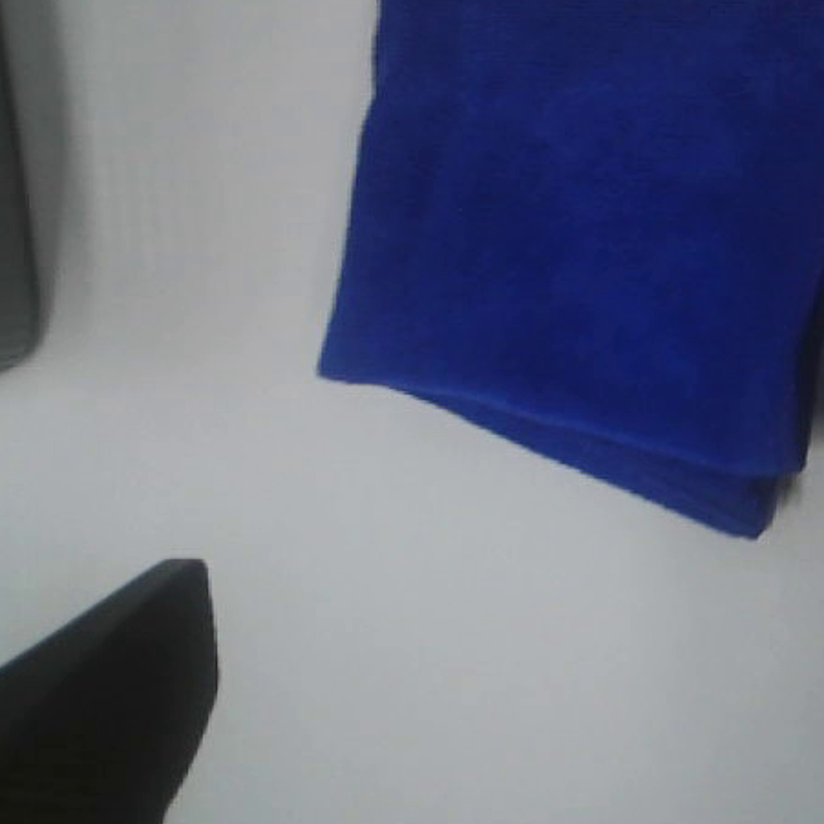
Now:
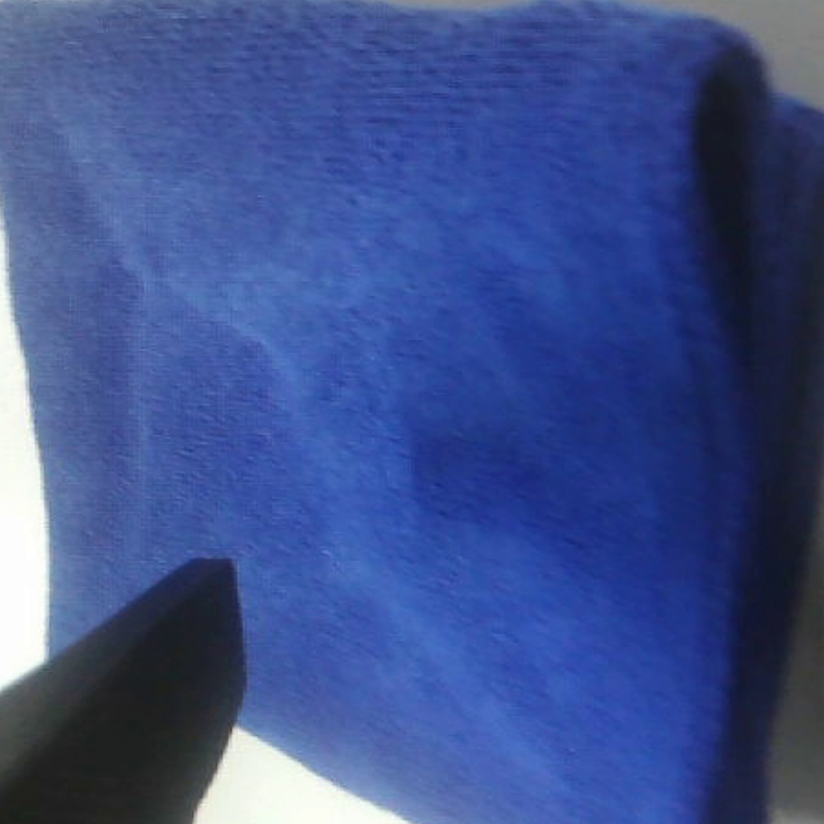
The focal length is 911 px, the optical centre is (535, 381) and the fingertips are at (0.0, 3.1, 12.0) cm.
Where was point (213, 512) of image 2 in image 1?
[481, 251]
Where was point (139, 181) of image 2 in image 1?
[506, 38]
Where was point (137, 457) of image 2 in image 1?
[433, 219]
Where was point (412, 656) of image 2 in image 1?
[609, 330]
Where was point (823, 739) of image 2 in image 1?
out of view
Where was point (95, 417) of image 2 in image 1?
[407, 194]
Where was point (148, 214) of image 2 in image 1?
[504, 58]
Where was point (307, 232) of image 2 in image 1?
[627, 58]
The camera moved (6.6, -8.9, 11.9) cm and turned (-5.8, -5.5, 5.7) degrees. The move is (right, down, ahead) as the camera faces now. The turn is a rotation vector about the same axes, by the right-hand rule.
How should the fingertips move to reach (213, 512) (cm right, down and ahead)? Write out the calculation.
In image 1: (481, 251)
Lens distortion: small
Without the rotation = (481, 251) rotated by (5.8, 5.5, -5.7) degrees = (551, 157)
Parallax in y = 157 − 512 = -355 px
Pixels from centre = 157 − 381 = -224 px
Depth = (focal length × move down − pixels from centre × move ahead) ÷ parallax = (911 × (-8.9) − (-224) × 11.9) ÷ (-355) = (-8107.9 − (-2665.6)) ÷ (-355) = -5442.3 ÷ (-355) = 15.3 cm
Right of the camera = (x − centre x) × depth ÷ focal length = (213 − 535) × 15.3 ÷ 911 = -5.4 cm
Down from the camera = (y − centre y) × depth ÷ focal length = (512 − 381) × 15.3 ÷ 911 = 2.2 cm
Offset = (right, down, depth) − fingertips = (-5.4, 2.2, 15.3) − (0.0, 3.1, 12.0) = (-5.4, -0.9, 3.3) cm
Between the fingers? no
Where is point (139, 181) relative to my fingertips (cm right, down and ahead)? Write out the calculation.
In image 1: (506, 38)
Lens distortion: small
Without the rotation = (506, 38) rotated by (5.8, 5.5, -5.7) degrees = (554, -71)
Parallax in x = 554 − 139 = 415 px
Pixels from centre = 554 − 535 = 19 px
Depth = (focal length × move right − pixels from centre × move ahead) ÷ parallax = (911 × 6.6 − 19 × 11.9) ÷ 415 = (6012.6 − 226.1) ÷ 415 = 5786.5 ÷ 415 = 13.9 cm
Right of the camera = (x − centre x) × depth ÷ focal length = (139 − 535) × 13.9 ÷ 911 = -6.0 cm
Down from the camera = (y − centre y) × depth ÷ focal length = (181 − 381) × 13.9 ÷ 911 = -3.1 cm
Offset = (right, down, depth) − fingertips = (-6.0, -3.1, 13.9) − (0.0, 3.1, 12.0) = (-6.0, -6.2, 1.9) cm
Between the fingers? no
